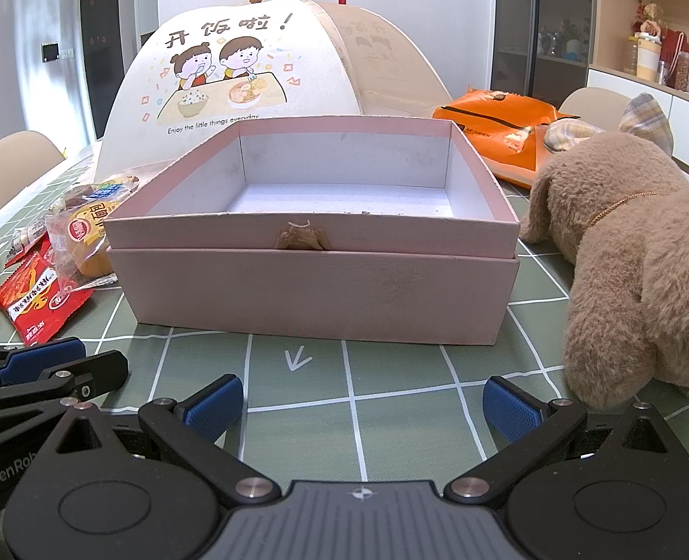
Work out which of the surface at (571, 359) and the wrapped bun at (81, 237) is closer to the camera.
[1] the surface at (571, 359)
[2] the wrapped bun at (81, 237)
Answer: 1
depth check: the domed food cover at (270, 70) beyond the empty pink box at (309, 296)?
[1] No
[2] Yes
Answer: 2
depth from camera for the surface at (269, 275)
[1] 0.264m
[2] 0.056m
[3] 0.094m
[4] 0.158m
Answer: 4
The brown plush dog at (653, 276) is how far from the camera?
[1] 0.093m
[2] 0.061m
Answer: 1
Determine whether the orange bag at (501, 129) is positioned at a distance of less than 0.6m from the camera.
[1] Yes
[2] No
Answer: 1
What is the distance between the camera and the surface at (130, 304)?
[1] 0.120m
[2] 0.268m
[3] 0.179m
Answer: 3
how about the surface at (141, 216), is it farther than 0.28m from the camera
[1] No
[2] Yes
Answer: 1
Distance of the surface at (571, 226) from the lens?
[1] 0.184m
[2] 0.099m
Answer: 1
